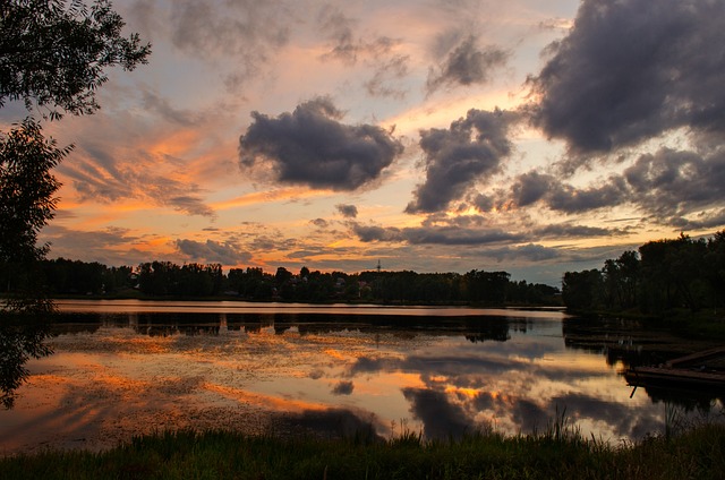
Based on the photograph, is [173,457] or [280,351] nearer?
[173,457]

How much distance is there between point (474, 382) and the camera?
30.1 m

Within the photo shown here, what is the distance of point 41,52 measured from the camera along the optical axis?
13.3m

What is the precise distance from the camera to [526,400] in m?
25.6

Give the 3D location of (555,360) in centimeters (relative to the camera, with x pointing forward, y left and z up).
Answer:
(4081, -1706, -1065)

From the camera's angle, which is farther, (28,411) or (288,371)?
(288,371)

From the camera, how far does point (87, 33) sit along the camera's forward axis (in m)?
13.8

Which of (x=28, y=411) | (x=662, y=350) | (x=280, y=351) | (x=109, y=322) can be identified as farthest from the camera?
(x=109, y=322)

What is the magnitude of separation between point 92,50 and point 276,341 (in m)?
37.7

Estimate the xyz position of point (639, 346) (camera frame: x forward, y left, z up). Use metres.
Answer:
(51.41, -30.81, -11.91)

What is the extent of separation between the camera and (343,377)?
98.1 ft

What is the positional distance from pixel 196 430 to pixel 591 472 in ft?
45.1

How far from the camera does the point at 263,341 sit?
47.9 metres

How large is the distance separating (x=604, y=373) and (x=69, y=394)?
35368mm

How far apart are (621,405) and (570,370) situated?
10.6m

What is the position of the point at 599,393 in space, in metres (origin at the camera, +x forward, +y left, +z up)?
(28.03, -14.40, -9.31)

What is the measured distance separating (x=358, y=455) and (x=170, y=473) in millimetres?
5013

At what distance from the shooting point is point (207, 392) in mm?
24453

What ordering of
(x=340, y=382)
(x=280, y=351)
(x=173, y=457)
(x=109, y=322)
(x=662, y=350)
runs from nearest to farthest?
(x=173, y=457) < (x=340, y=382) < (x=280, y=351) < (x=662, y=350) < (x=109, y=322)

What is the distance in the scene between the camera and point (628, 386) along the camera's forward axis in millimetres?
30516

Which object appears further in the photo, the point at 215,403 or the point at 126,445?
the point at 215,403

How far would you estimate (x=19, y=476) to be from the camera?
445 inches

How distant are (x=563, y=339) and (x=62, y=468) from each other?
59.6 m
